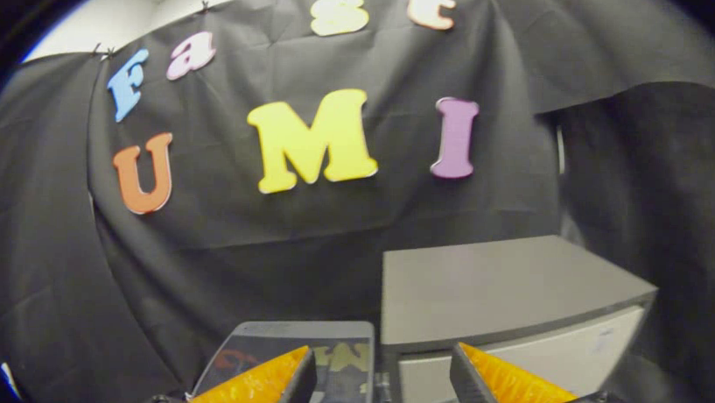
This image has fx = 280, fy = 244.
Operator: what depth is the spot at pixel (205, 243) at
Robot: 530 mm.
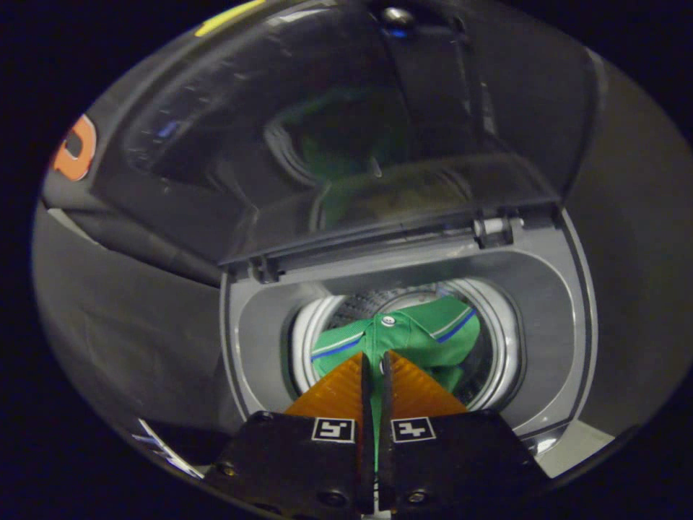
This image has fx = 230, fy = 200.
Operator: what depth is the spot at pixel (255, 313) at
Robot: 244 mm.
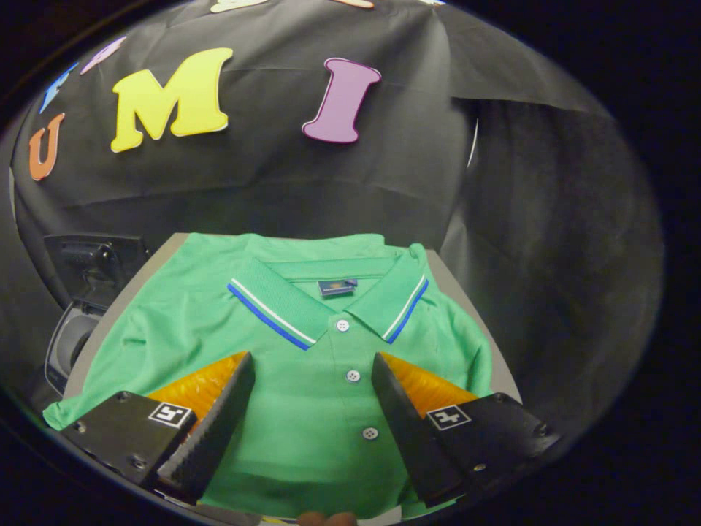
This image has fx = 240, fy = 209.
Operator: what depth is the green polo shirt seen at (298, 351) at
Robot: 146 mm.
